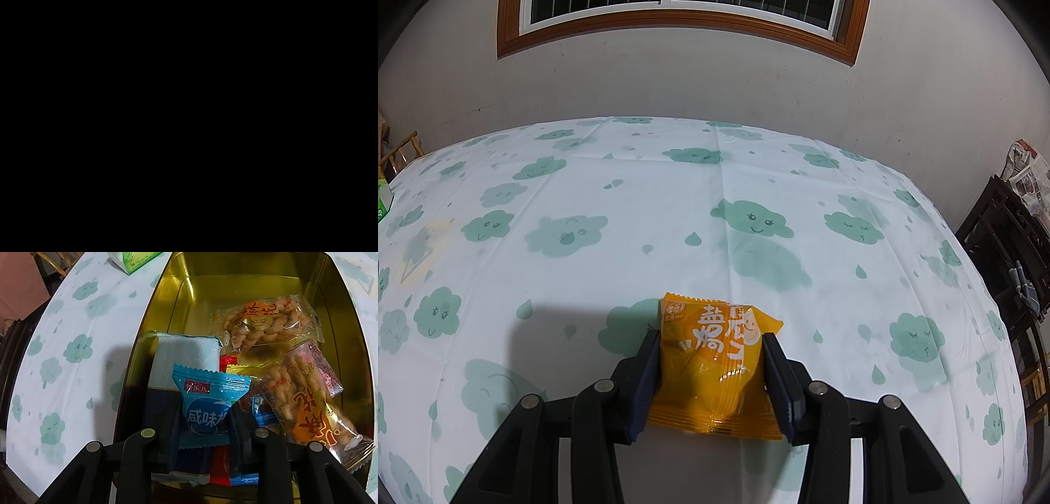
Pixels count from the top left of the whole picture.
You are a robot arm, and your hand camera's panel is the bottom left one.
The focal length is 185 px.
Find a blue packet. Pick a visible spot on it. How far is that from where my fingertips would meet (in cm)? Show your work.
Where the fingertips would meet: pixel (202, 399), depth: about 13.1 cm
Blue packet: pixel (207, 411), depth: about 10.1 cm
Forward = object depth - fingertip depth = 10.1 - 13.1 = -3.0 cm
Right of the fingertips: about 0.3 cm
Down from the fingertips: about 0.0 cm
Total distance = sqrt(forward^2 + right^2 + down^2) = sqrt((-3.0)^2 + 0.3^2 + 0.0^2) = 3.0 cm
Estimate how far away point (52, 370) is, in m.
0.207
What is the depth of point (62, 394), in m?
0.186
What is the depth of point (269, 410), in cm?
12.2
